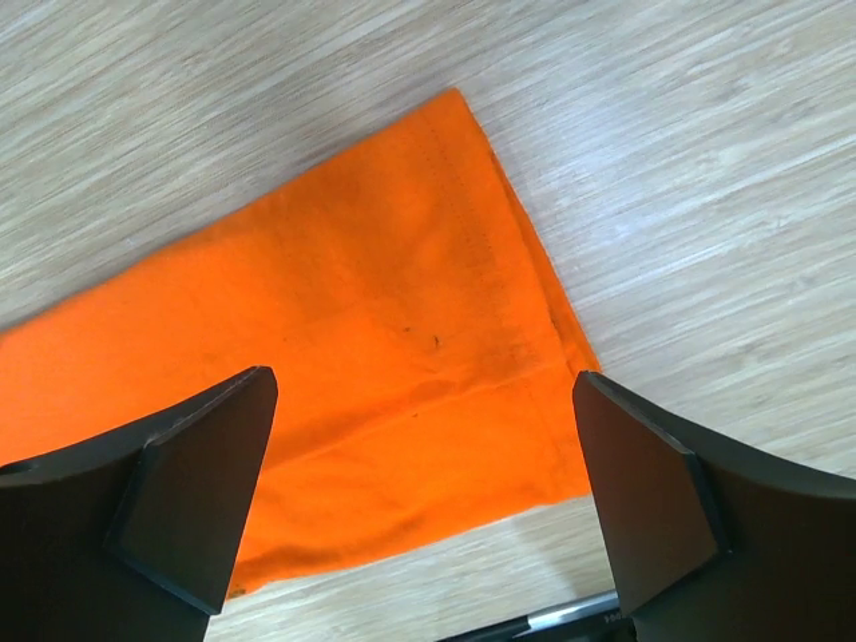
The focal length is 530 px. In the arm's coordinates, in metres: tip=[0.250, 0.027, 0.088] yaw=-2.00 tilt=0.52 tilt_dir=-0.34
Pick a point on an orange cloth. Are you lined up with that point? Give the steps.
Orange cloth: pixel (393, 286)
Where the gripper would land: (432, 302)
Gap right in the image ≈ -0.016 m
Gap up in the image ≈ 0.006 m
Image right, in the arm's axes = (cos(yaw), sin(yaw)) = (cos(-2.00), sin(-2.00)) = (-0.416, -0.909)
Image up, in the arm's axes = (-sin(yaw), cos(yaw)) = (0.909, -0.416)
Move = gap right × image right + gap up × image up = -0.016 × (-0.416, -0.909) + 0.006 × (0.909, -0.416) = (0.012, 0.012) m
New position = tip + move = (0.250, 0.027) + (0.012, 0.012) = (0.262, 0.039) m
Length of the move = √(0.012² + 0.012²) = 0.017 m
Lined up (within 0.02 m)? 0.017 < 0.02, so yes
